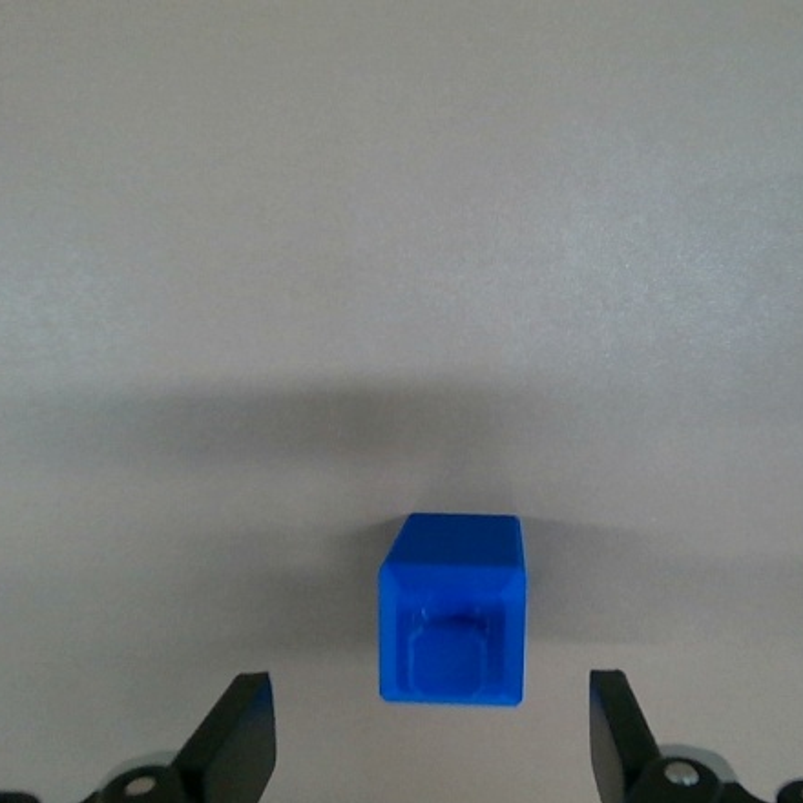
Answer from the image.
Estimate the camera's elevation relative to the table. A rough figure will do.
27 cm
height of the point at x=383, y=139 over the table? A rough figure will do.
0 cm
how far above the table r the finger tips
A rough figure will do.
13 cm
